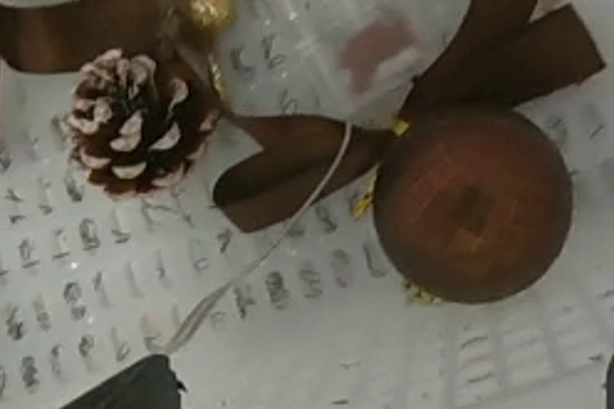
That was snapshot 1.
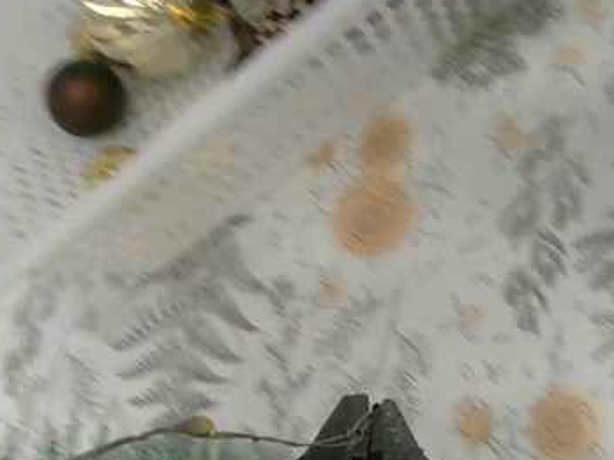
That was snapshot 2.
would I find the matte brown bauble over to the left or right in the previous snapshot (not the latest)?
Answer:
right
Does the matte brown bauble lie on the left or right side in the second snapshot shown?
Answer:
left
